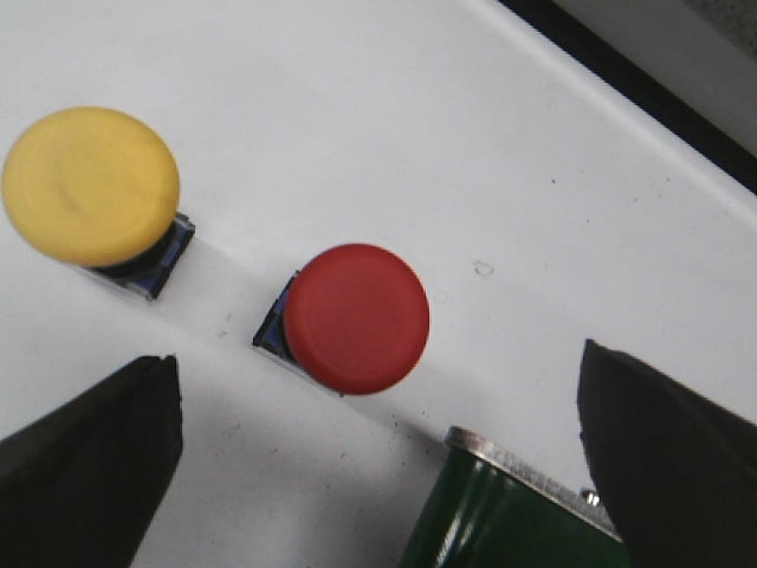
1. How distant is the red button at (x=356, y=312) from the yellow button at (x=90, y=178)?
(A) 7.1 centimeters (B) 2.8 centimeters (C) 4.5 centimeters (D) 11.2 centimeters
(A) 7.1 centimeters
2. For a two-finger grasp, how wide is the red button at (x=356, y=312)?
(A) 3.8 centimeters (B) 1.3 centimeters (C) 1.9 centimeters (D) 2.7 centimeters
(A) 3.8 centimeters
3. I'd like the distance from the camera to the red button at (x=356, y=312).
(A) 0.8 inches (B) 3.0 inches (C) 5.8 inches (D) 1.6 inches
(C) 5.8 inches
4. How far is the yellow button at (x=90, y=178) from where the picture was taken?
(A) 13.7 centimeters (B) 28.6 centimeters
(A) 13.7 centimeters
